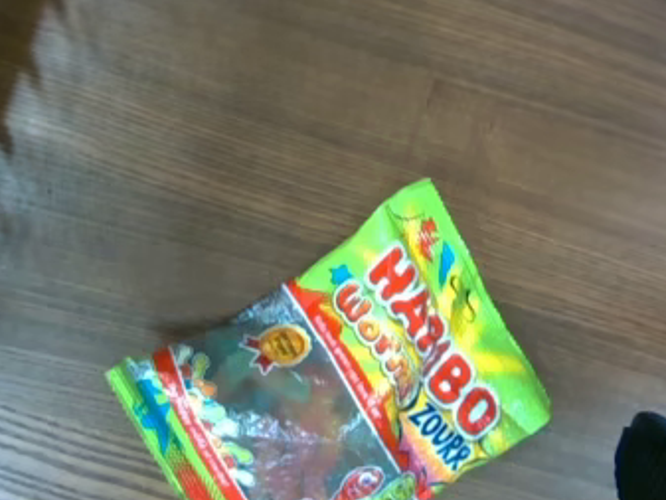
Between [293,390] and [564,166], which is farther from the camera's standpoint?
[564,166]

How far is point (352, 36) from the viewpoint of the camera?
0.331 metres

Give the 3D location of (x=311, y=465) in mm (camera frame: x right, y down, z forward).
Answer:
(-10, 94, 283)

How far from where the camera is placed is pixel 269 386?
0.285 m

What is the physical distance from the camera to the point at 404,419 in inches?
11.60

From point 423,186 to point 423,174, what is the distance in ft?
0.169

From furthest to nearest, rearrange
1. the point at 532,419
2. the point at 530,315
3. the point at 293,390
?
the point at 530,315 → the point at 532,419 → the point at 293,390

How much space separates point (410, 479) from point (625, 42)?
261 mm

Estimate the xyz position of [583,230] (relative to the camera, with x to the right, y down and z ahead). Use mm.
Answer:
(135, -11, 351)

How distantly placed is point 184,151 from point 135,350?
10.1cm

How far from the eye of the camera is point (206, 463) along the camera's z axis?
0.284m

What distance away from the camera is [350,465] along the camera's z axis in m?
0.285

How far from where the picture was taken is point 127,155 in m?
0.310

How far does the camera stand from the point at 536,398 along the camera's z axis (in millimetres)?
320

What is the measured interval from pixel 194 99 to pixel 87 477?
0.625ft

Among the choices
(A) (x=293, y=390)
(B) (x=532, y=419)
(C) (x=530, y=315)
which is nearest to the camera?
(A) (x=293, y=390)

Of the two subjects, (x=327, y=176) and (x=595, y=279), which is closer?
(x=327, y=176)

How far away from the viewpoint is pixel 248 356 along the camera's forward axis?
29.1 centimetres

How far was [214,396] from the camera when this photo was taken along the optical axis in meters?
0.282

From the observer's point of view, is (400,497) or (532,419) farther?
(532,419)

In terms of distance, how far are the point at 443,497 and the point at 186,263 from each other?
176mm

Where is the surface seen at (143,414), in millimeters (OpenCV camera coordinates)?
(-84, 72, 282)
